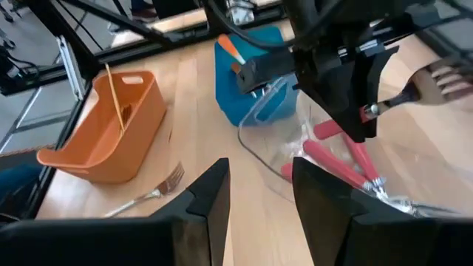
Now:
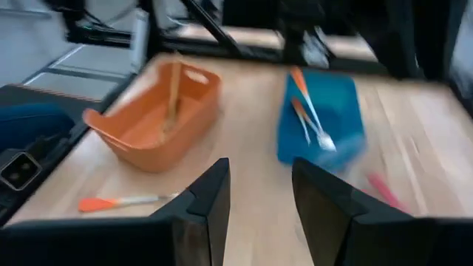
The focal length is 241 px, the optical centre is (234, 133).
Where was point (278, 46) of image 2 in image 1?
[205, 18]
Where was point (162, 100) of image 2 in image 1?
[113, 115]
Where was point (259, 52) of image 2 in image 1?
[189, 32]
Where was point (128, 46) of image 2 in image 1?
[67, 76]
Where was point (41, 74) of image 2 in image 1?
[11, 137]
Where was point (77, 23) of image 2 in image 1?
[8, 74]
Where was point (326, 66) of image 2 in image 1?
[252, 19]
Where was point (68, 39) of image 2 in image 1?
[4, 93]
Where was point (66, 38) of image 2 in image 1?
[1, 93]
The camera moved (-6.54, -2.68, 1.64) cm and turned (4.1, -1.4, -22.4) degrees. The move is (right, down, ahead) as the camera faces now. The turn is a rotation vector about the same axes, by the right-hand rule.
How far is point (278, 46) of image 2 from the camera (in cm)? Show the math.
In image 1: (205, 18)
Lens distortion: small
With the camera's turn undone = (205, 18) rotated by (-4.1, 1.4, 22.4) degrees = (253, 37)
Shift in x = 253 − 278 = -25 px
Pixels from centre = 253 − 234 = 19 px
Depth = (focal length × move right − pixels from centre × move ahead) ÷ shift = (241 × (-6.54) − 19 × 1.64) ÷ (-25) = (-1576.14 − 31.16) ÷ (-25) = -1607.3 ÷ (-25) = 64.3 cm
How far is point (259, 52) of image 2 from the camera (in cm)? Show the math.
In image 1: (189, 32)
Lens distortion: small
With the camera's turn undone = (189, 32) rotated by (-4.1, 1.4, 22.4) degrees = (233, 44)
Shift in x = 233 − 259 = -26 px
Pixels from centre = 233 − 234 = -1 px
Depth = (focal length × move right − pixels from centre × move ahead) ÷ shift = (241 × (-6.54) − (-1) × 1.64) ÷ (-26) = (-1576.14 − (-1.64)) ÷ (-26) = -1574.5 ÷ (-26) = 60.6 cm
